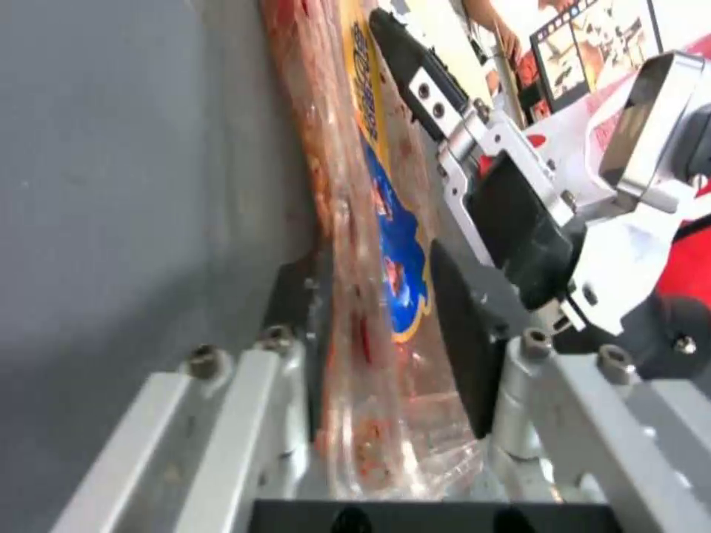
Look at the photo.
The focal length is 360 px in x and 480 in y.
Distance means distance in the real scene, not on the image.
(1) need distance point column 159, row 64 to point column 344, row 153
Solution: 7 centimetres
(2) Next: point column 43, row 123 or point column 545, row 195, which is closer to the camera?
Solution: Point column 43, row 123
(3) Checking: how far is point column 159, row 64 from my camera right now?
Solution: 12 centimetres
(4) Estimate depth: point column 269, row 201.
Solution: 15 centimetres
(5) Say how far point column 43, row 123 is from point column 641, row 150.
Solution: 19 centimetres
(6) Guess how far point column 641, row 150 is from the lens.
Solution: 13 centimetres
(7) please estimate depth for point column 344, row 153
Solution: 14 centimetres
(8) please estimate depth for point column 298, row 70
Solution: 15 centimetres
